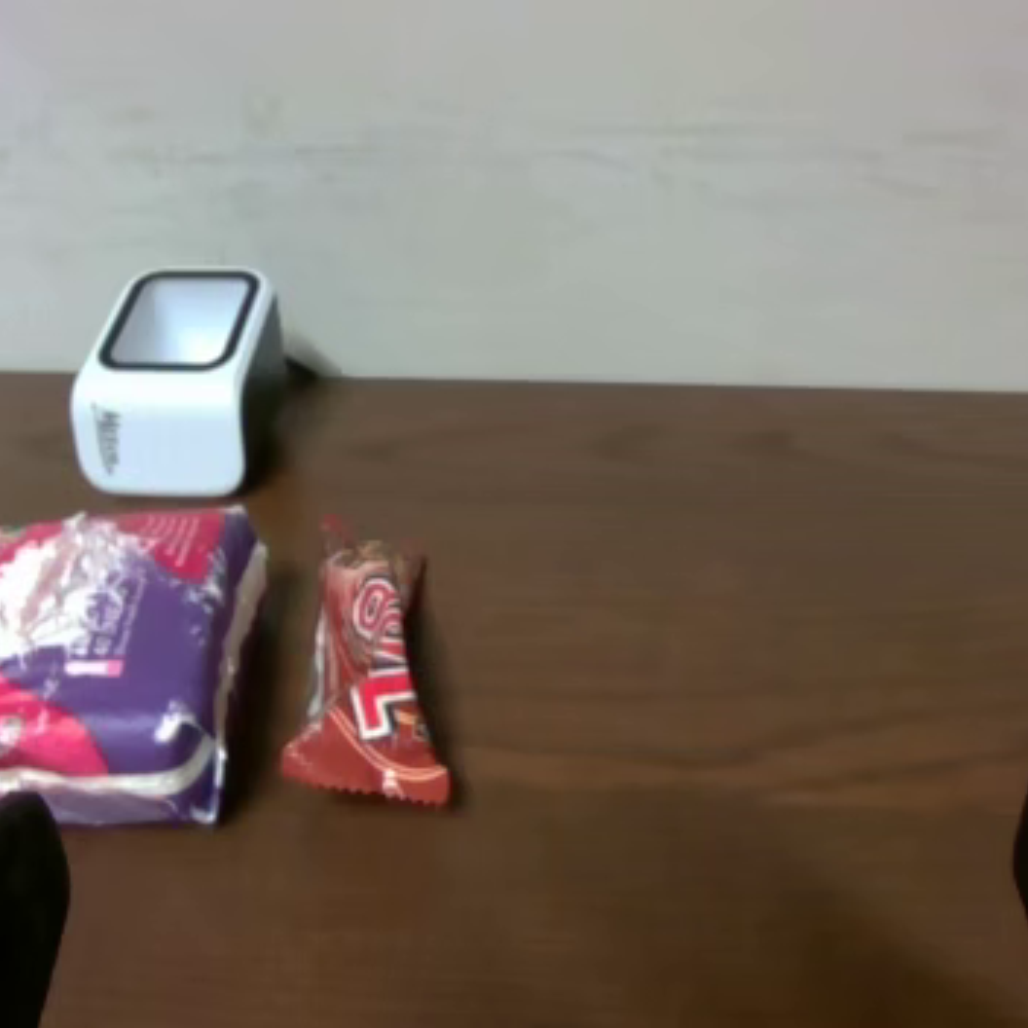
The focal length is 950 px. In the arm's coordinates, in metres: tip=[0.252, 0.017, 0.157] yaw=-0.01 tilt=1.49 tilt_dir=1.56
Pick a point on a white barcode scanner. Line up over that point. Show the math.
White barcode scanner: at (182, 378)
Going straight down, the gripper lands: below the image
Error right in the image ≈ -0.168 m
Error up in the image ≈ 0.368 m
Image right, in the arm's axes = (cos(yaw), sin(yaw)) = (cos(-0.01), sin(-0.01)) = (1.000, -0.010)
Image up, in the arm's axes = (-sin(yaw), cos(yaw)) = (0.010, 1.000)
Move = error right × image right + error up × image up = -0.168 × (1.000, -0.010) + 0.368 × (0.010, 1.000) = (-0.164, 0.370) m
Goal = tip + move = (0.252, 0.017) + (-0.164, 0.370) = (0.088, 0.387) m
Length of the move = √((-0.164)² + 0.370²) = 0.405 m
Lined up to begin with (within 0.02 m)? 0.405 ≥ 0.02, so no
